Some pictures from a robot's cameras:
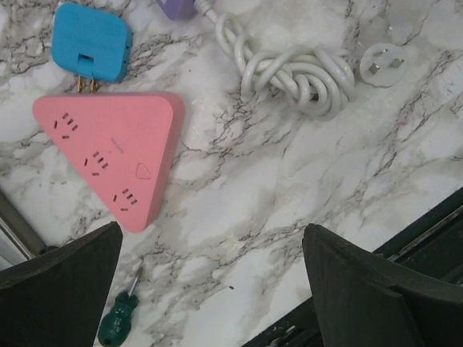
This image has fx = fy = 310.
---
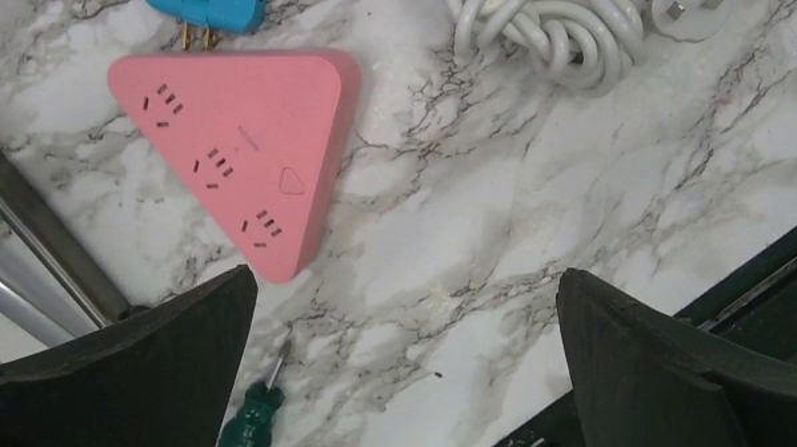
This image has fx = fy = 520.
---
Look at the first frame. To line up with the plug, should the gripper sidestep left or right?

right

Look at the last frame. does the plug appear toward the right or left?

right

